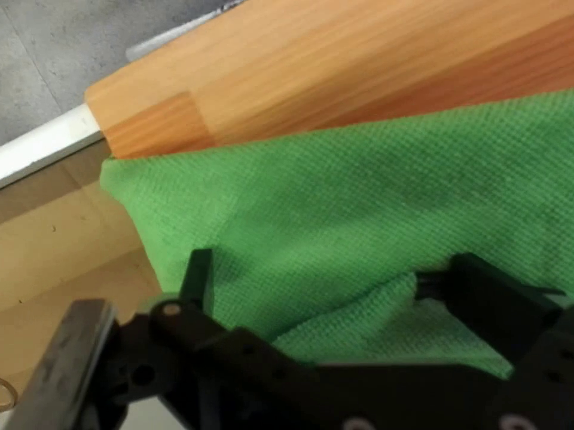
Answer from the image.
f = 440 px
1. Let me know the depth of the spot at pixel 420,156. Use a full sentence.
Looking through the camera, the spot at pixel 420,156 is about 14.9cm away.
2. Depth check: is the spot at pixel 173,277 in front of the spot at pixel 565,366 from the camera's point of view? Write 1 for yes and 0 for no.
0
3. At what distance from the camera does the spot at pixel 422,343 appear? Use a full sentence.
The image puts the spot at pixel 422,343 at a depth of 16.8cm.
4. How far apart are the spot at pixel 565,366 and the spot at pixel 527,36 in real space, point to point? Use a full sentence.
From the spot at pixel 565,366 to the spot at pixel 527,36 it is 12.2cm.
5. From the camera, how far is the spot at pixel 527,36? Use a full sentence.
In this image, the depth of the spot at pixel 527,36 is roughly 16.1cm.
6. What distance separates the spot at pixel 314,25 from the camera? Use a full sentence.
The camera is separated from the spot at pixel 314,25 by 16.4cm.
7. So how far away from us is the spot at pixel 448,51 in this picture? Use a full sentence.
The spot at pixel 448,51 sits 16.4cm from the camera.
